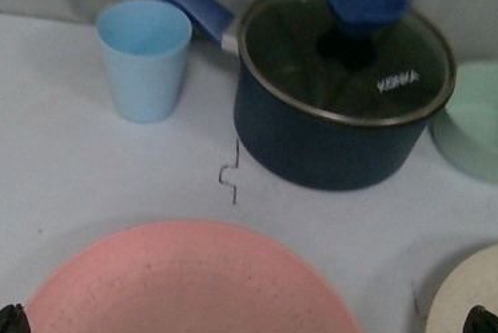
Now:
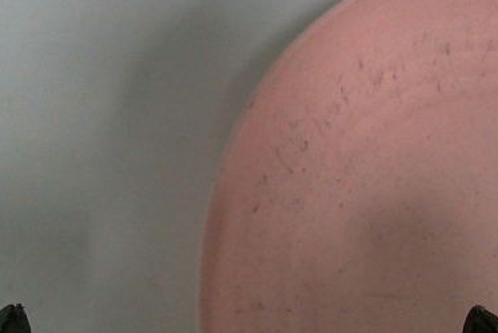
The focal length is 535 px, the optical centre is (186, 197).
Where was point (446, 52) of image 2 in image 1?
[145, 268]
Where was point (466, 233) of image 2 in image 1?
out of view
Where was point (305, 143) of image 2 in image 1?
[67, 319]
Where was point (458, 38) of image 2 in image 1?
[151, 260]
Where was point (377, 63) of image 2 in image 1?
[107, 277]
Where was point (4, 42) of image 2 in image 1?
out of view
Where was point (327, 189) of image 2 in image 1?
out of view
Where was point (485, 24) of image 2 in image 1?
[163, 252]
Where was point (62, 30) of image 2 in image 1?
out of view
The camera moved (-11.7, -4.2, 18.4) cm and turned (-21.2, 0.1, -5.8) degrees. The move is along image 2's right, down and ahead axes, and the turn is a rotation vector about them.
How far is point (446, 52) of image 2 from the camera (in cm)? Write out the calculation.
Same point in image 1: (145, 268)
Lens distortion: small
Corrected for the turn = (145, 268) rotated by (21.2, -0.1, 5.8) degrees = (146, 63)
Shift in x = 146 - 446 = -300 px
Pixels from centre = 146 - 186 = -40 px
Depth = (focal length · move right - pixels from centre · move ahead) / shift = (535 · (-11.7) - (-40) · 18.4) / (-300) = (-6259.5 - (-736)) / (-300) = -5523.5 / (-300) = 18.4 cm
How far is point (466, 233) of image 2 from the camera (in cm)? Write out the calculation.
Same point in image 1: out of view, so can't triangulate
Depth by eye ≈ 17.3 cm
